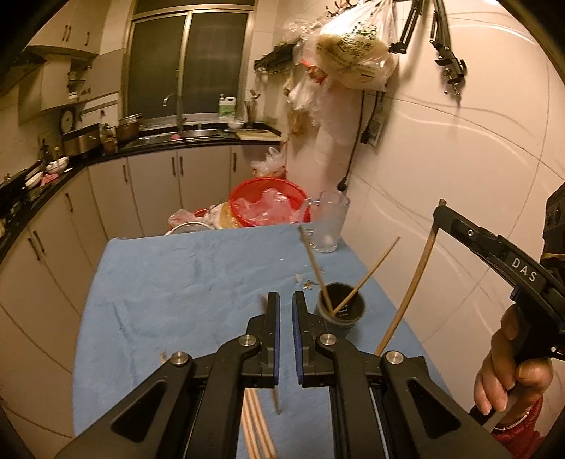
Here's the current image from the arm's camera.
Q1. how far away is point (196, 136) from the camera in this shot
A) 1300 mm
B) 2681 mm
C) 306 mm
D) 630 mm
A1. A

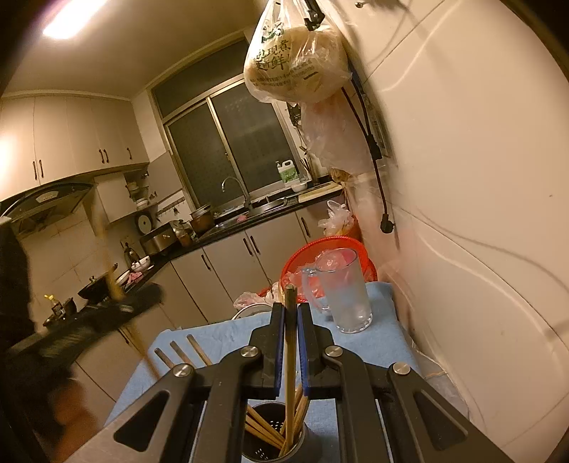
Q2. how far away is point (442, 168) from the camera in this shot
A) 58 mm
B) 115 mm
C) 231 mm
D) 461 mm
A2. C

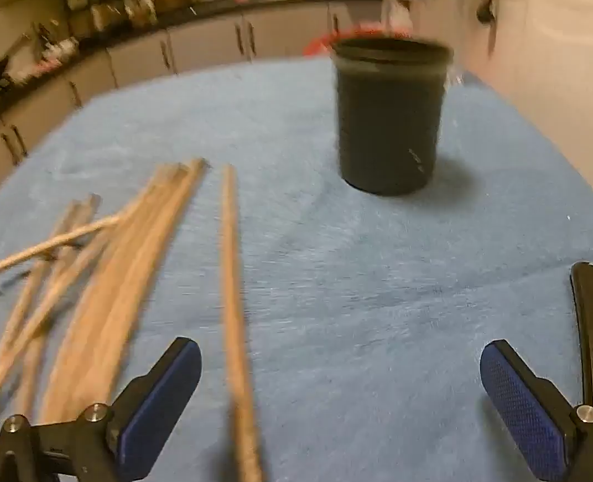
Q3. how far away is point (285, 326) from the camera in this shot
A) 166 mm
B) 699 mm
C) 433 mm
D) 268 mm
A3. A

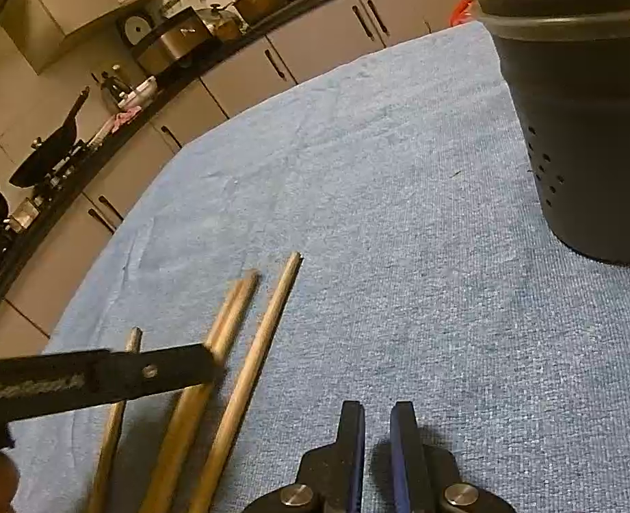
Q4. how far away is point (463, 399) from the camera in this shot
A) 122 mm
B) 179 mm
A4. A

